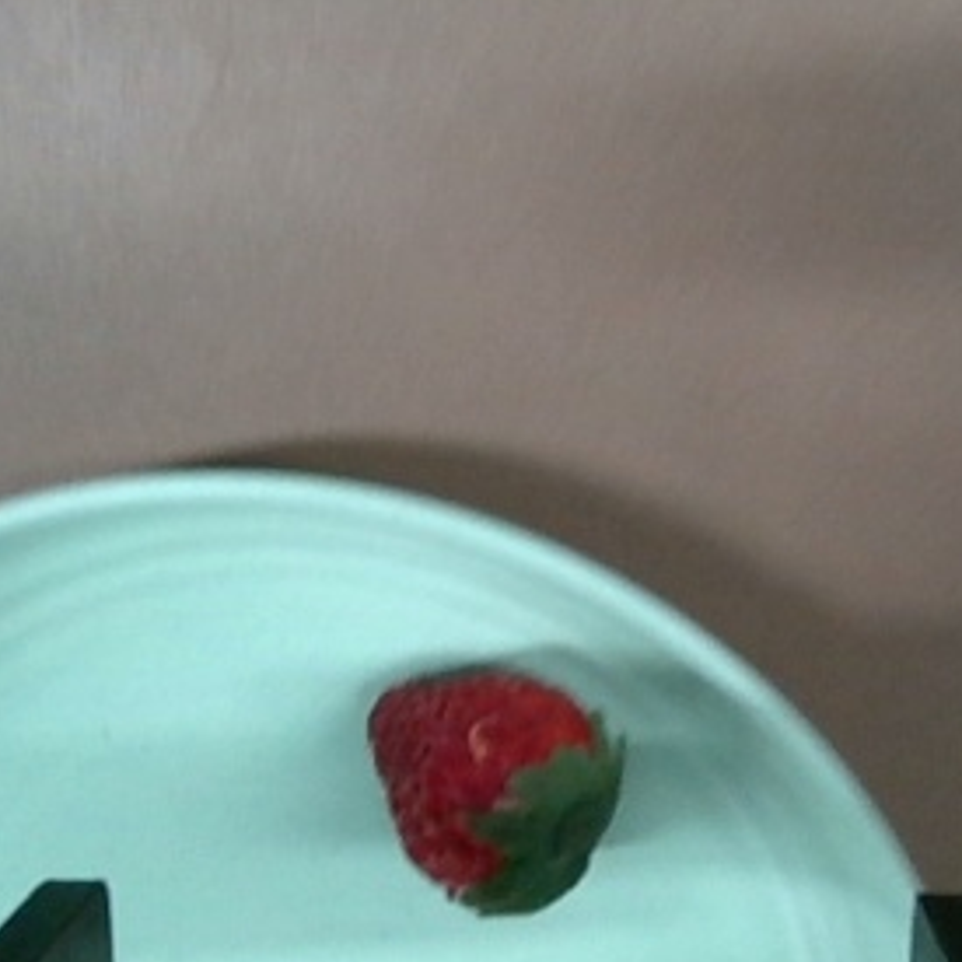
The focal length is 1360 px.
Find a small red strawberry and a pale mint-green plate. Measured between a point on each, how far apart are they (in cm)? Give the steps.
Small red strawberry: at (498, 771), depth ≈ 18.0 cm
Pale mint-green plate: at (110, 683), depth ≈ 20.2 cm
Difference in the image plane ≈ 6.0 cm
Depth difference = 20.2 - 18.0 = 2.2 cm
Distance = sqrt(difference in the image plane^2 + depth difference^2) = sqrt(6.0^2 + 2.2^2) = 6.4 cm
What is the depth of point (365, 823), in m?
0.206
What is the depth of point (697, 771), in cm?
19.5
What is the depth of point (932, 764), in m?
0.204
